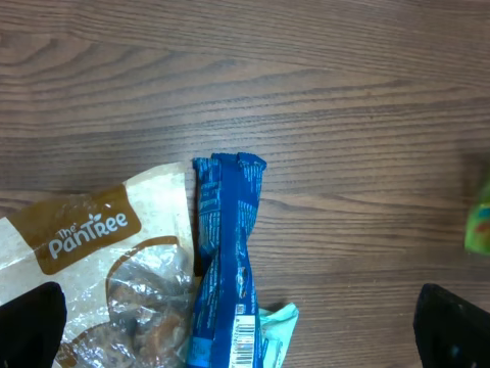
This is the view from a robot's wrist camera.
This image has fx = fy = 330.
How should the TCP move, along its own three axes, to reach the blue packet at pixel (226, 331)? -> Left: 0.2 in; down: 4.2 in; forward: 3.1 in.
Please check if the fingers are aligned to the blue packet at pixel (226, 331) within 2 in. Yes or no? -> No.
